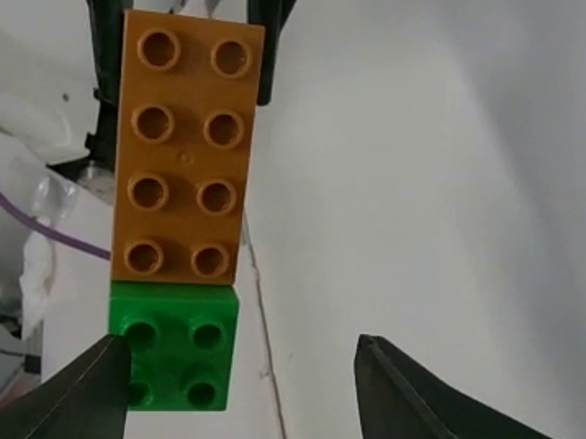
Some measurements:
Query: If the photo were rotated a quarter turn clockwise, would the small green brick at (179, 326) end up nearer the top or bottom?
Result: top
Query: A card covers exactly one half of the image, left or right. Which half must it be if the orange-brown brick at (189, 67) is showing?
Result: right
